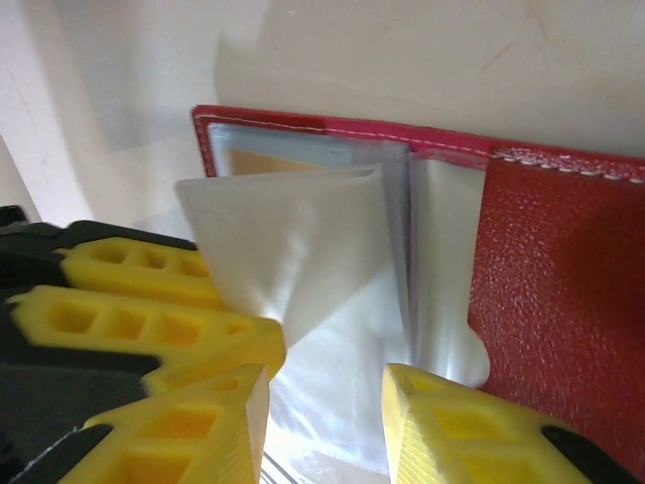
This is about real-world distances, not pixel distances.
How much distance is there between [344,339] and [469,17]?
0.262 ft

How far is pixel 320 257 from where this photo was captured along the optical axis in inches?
3.82

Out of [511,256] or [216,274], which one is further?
[216,274]

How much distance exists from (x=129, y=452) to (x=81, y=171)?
291 millimetres

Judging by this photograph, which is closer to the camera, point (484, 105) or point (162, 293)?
point (484, 105)

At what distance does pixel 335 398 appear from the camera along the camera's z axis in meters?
0.12

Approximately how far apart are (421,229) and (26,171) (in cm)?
55.3

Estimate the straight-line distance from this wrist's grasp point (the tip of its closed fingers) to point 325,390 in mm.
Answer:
34

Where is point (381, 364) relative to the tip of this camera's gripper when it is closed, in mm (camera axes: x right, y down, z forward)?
(15, 0, 13)

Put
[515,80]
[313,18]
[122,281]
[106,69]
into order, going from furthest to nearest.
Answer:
[106,69] → [122,281] → [313,18] → [515,80]

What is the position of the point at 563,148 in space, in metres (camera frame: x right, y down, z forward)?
(0.039, -0.015, 0.063)

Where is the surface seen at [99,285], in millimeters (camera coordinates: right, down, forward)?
(-62, 12, 110)

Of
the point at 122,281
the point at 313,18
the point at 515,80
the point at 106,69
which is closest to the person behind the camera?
the point at 515,80

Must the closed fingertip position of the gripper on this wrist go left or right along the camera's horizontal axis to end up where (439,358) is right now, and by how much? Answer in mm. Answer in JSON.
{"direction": "right", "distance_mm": 28}

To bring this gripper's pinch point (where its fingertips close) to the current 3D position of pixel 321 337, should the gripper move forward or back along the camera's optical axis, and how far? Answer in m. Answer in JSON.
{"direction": "forward", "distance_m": 0.018}

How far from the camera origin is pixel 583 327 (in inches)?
2.66

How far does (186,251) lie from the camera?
5.09 inches

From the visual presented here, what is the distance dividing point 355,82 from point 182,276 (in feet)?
0.24

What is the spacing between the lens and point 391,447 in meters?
0.08

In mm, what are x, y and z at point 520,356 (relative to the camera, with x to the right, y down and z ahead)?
(40, 23, 79)

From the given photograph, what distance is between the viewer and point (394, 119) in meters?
0.09

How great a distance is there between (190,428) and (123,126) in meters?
0.17

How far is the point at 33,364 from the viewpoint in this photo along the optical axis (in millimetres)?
77

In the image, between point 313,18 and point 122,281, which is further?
point 122,281

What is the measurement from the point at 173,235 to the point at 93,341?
0.13 m

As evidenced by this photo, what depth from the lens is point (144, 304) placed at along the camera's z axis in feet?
0.32

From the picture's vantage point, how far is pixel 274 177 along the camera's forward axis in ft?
0.29
